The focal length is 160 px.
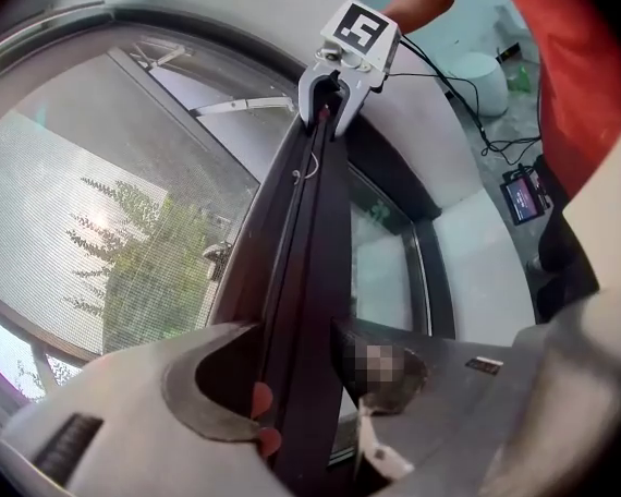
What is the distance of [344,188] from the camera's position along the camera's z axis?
0.626 ft

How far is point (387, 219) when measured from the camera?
702mm

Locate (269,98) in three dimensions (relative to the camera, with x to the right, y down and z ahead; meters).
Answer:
(-0.104, -0.393, 0.330)

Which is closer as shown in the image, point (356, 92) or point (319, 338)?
point (319, 338)

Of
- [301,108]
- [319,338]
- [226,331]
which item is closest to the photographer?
[226,331]

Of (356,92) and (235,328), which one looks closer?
(235,328)

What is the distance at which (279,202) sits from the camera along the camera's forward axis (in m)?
0.125

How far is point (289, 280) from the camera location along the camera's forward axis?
0.113 meters

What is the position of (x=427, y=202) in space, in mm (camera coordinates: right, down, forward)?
(499, -189, 608)

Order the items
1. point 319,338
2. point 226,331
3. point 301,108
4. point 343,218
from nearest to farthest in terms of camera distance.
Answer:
point 226,331 → point 319,338 → point 343,218 → point 301,108

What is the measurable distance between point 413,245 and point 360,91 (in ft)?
2.157

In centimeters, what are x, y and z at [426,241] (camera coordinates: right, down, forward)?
(50.1, -2.4, 63.8)

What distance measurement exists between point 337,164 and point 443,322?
2.075 feet

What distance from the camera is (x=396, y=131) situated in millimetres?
402

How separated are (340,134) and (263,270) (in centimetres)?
23.3

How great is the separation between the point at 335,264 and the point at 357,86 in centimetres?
24.5

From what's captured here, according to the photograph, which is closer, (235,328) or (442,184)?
(235,328)

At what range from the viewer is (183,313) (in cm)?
33.5

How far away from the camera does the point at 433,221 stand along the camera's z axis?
2.195 ft

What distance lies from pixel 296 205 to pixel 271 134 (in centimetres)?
46.2

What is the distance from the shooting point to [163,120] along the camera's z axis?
303mm

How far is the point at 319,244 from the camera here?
0.445 feet

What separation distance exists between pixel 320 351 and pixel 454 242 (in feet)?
2.439
